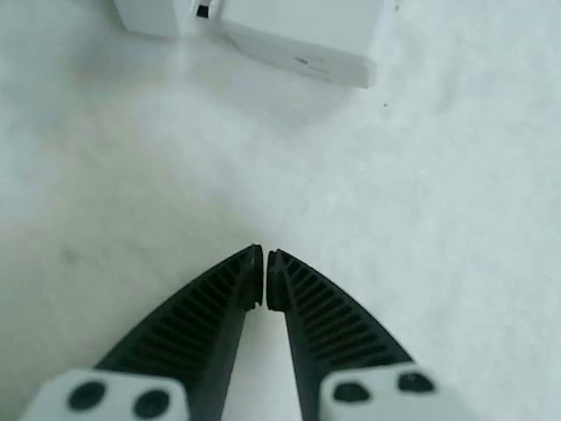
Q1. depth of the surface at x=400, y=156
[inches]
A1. 5.9 in

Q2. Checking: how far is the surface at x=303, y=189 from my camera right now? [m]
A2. 0.148 m

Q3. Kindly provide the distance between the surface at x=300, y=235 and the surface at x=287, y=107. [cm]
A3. 4.9 cm

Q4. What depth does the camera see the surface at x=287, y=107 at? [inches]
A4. 6.0 in

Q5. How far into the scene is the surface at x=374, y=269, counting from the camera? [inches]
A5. 5.7 in

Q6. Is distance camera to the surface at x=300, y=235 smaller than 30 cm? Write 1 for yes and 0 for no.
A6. 1

